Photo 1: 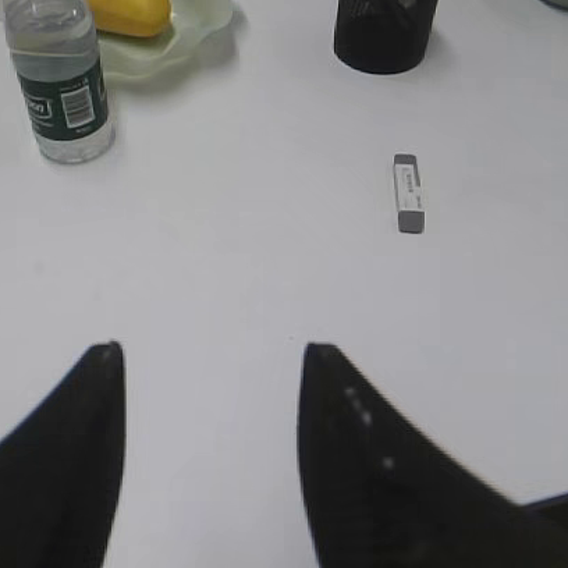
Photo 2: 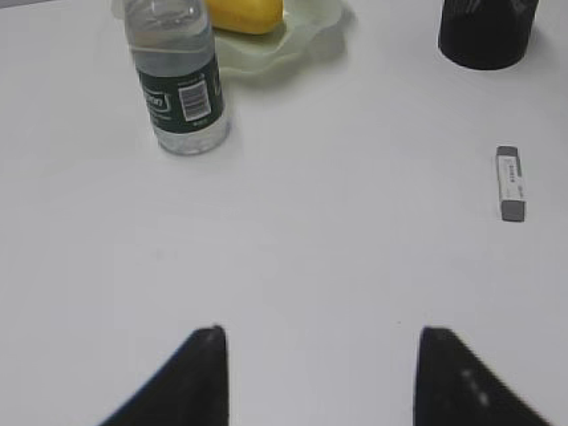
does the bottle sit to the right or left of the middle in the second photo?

left

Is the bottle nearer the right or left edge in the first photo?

left

